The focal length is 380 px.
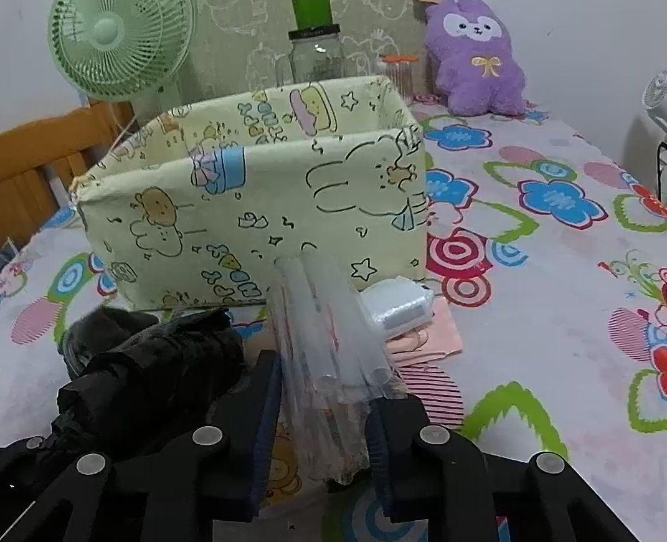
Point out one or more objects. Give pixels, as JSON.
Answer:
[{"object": "clear packet", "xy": [327, 356]}]

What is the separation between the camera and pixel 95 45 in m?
0.35

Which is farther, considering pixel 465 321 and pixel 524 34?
pixel 524 34

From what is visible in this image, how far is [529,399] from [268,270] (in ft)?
0.48

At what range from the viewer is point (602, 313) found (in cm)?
18.0

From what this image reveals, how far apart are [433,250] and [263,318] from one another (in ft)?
0.38

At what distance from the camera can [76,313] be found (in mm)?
245

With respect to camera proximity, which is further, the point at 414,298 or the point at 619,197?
the point at 619,197

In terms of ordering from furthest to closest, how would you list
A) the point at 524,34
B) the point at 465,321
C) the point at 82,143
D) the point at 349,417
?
1. the point at 82,143
2. the point at 524,34
3. the point at 465,321
4. the point at 349,417

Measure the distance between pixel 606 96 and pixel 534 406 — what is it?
72.9 centimetres

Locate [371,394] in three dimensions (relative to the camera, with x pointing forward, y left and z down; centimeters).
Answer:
(9.6, -1.0, 3.2)

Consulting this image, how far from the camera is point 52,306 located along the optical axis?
0.26 m

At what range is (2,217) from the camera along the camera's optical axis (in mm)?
726

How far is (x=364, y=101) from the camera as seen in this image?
282 mm

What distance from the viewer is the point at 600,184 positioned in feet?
0.97

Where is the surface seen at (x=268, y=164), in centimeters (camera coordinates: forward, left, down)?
(16.6, 2.9, -4.8)

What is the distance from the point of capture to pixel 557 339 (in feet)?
0.57

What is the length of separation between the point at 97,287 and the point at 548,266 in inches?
13.03
